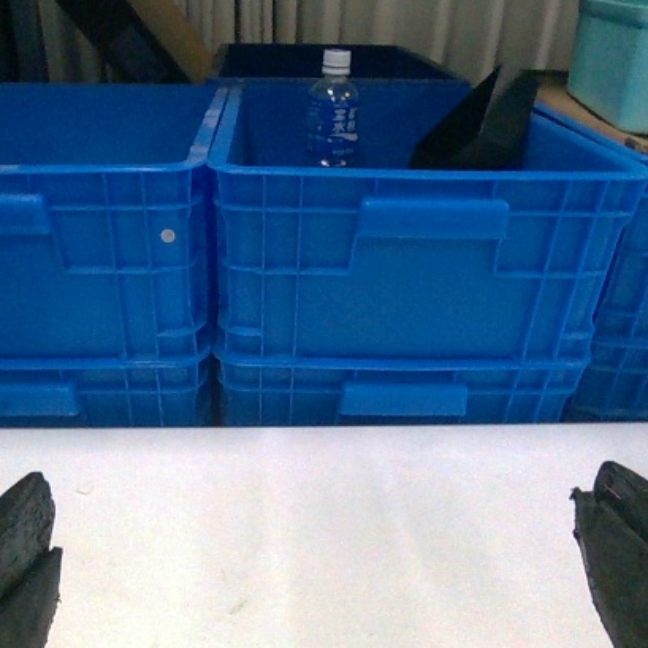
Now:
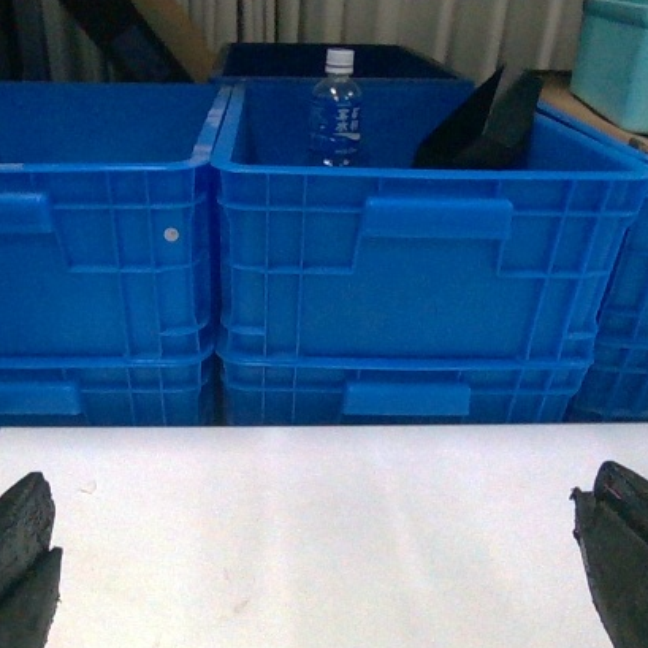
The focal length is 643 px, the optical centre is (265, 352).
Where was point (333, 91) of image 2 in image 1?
[330, 91]
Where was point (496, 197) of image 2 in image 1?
[492, 197]
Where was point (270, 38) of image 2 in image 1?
[267, 39]
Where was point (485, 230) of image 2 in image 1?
[482, 230]
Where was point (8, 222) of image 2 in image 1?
[5, 224]
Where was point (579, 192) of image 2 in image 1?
[574, 192]
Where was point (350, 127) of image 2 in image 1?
[347, 128]
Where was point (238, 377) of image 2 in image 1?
[235, 378]
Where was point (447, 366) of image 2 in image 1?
[444, 367]
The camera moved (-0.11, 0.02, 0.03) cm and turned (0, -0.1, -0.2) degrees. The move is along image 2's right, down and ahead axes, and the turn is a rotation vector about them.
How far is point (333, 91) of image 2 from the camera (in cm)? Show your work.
Match in image 1: (330, 91)
Lens distortion: small
With the camera's turn undone = (330, 91) rotated by (0, 0.1, 0.2) degrees = (332, 91)
Disparity in x = 332 − 333 = -1 px, too small to triangulate
Estimated depth ≈ 72.9 cm
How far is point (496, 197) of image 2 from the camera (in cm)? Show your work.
Match in image 1: (492, 197)
Lens distortion: small
With the camera's turn undone = (492, 197) rotated by (0, 0.1, 0.2) degrees = (494, 198)
Disparity in x = 494 − 496 = -2 px, too small to triangulate
Estimated depth ≈ 44.6 cm
